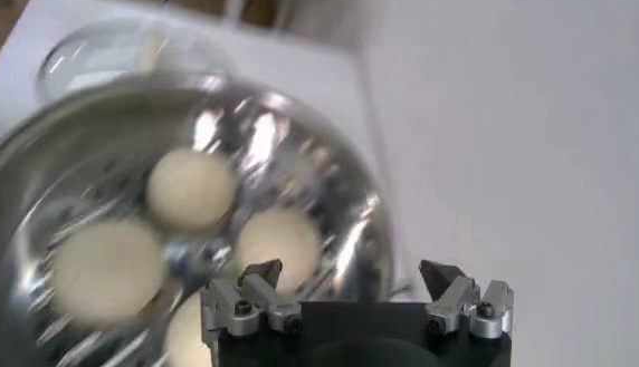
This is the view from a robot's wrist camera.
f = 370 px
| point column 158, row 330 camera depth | 0.28 meters. |
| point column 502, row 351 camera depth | 0.14 meters. |
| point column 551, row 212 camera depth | 0.35 meters. |
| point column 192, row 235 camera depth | 0.33 meters. |
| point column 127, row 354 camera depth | 0.27 meters. |
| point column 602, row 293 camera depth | 0.29 meters. |
